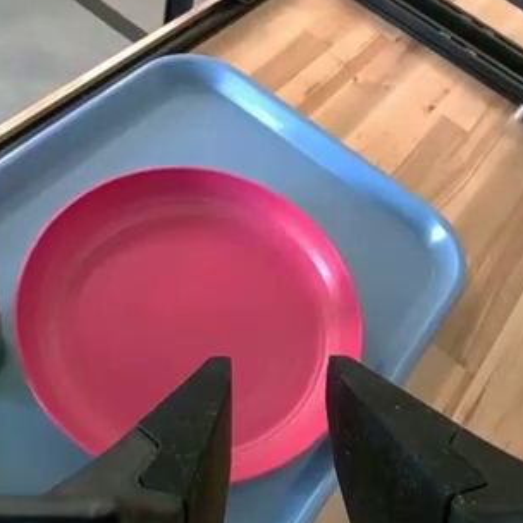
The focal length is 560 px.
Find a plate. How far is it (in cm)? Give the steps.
Location: (181, 308)
Edges: (20, 284), (362, 354)
Apparent span = sqrt((362 - 20)^2 + (354 - 284)^2) = 349 px
Physical span ≈ 24.9 cm
Distance = focal length * physical span / apparent span = 560 * 24.9 / 349 = 40.0 cm
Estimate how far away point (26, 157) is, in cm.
45.5
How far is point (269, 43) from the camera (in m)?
0.62
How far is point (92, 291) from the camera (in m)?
0.42
